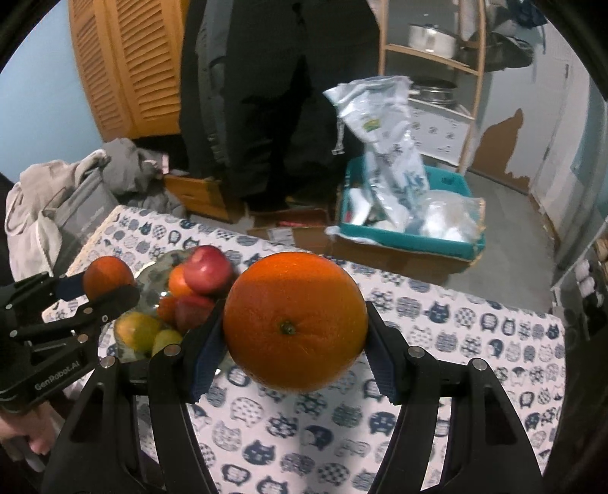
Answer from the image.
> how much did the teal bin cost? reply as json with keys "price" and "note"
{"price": null, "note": "can't tell the price from a photo"}
> Compute the depth of the desk located at [342, 437] in camera coordinates.
I'd say 0.220 m.
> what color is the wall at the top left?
light blue
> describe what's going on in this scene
a gripper is holding an orange above a table covered with a patterned cloth, and a second gripper on the left has a round orange fruit too. there's a bowl of fruit on the table. behind it are dark hanging clothes, a teal bin with plastic bags in it, and a shelf with pots.
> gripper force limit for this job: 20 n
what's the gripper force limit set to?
the gripper force limit is 20 n.
